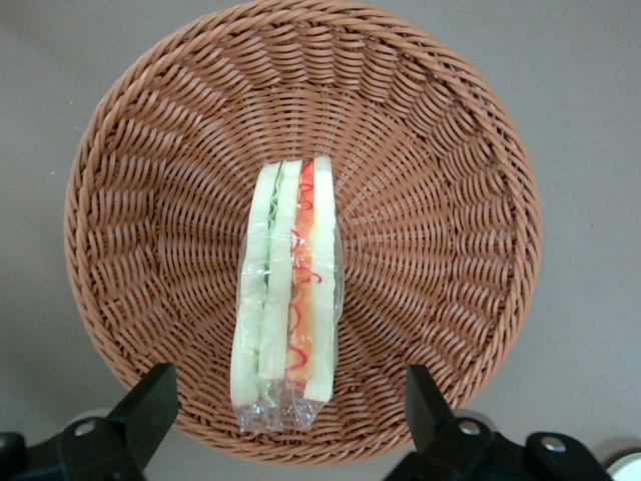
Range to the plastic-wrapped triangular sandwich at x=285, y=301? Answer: About 19.4 centimeters.
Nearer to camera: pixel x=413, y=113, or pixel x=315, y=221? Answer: Pixel x=315, y=221.
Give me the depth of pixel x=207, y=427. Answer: About 26.1 centimeters.
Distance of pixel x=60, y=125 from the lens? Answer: About 28.2 centimeters.
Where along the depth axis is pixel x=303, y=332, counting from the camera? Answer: About 18.8 centimeters.
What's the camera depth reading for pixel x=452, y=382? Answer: About 25.6 centimeters.
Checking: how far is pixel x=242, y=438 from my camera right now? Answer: About 26.5 centimeters.
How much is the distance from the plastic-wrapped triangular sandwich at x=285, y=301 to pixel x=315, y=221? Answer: About 5.0 centimeters.
